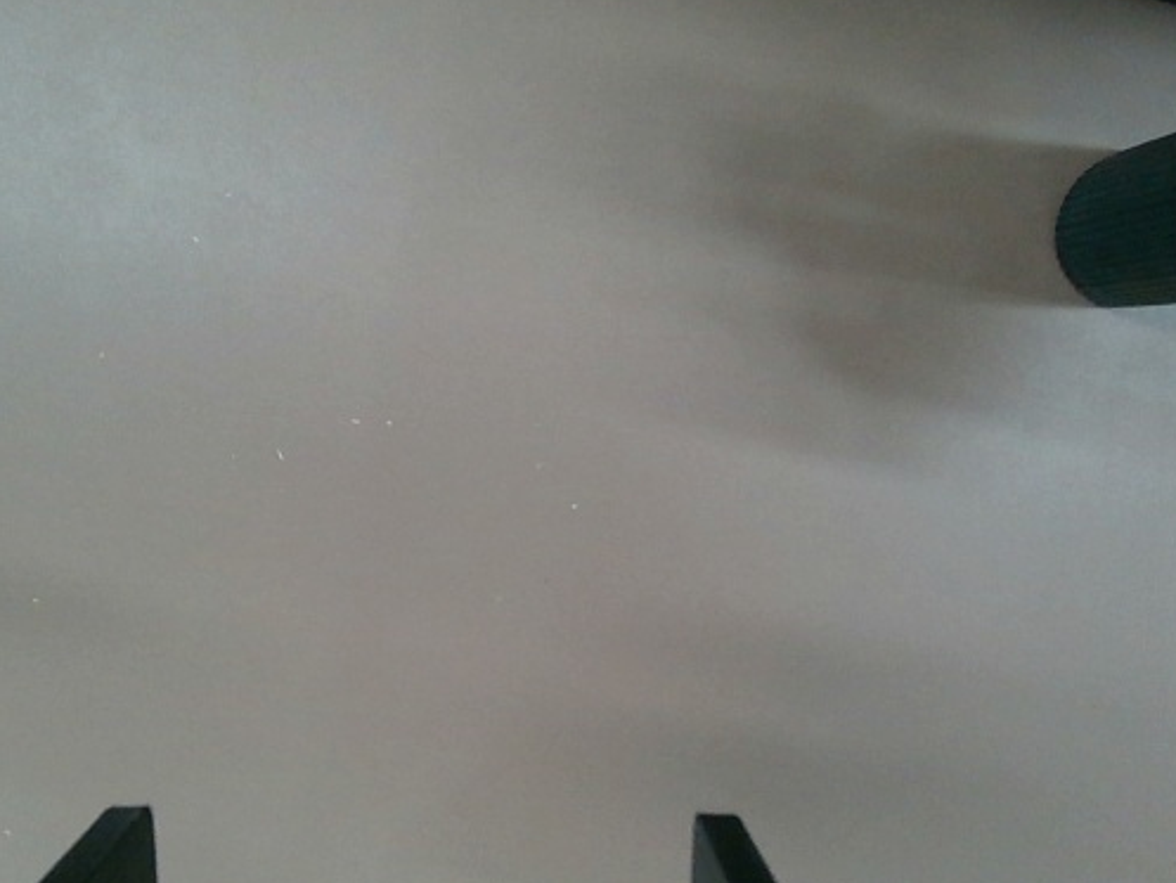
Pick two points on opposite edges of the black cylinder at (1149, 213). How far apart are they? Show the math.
Actual size ≈ 8.6 cm
Edge pixels: (1149, 143), (1149, 304)
Apparent size = 304 - 143 = 161 px
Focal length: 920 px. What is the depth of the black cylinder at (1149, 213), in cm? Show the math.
Distance = focal length × actual size / apparent size = 920 × 8.6 / 161 = 49.1 cm
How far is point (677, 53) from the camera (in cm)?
55.1
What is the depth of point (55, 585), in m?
0.604
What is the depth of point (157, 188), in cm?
56.3
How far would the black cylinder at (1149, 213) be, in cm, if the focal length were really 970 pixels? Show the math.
Distance = focal length × actual size / apparent size = 970 × 8.6 / 161 = 51.8 cm
